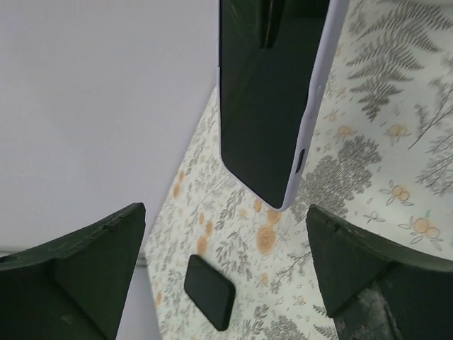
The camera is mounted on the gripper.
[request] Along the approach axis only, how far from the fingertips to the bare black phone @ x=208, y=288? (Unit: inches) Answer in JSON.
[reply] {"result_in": 2.8}
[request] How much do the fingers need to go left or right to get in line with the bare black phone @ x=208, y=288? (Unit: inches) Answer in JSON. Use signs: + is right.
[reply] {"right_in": -1.2}
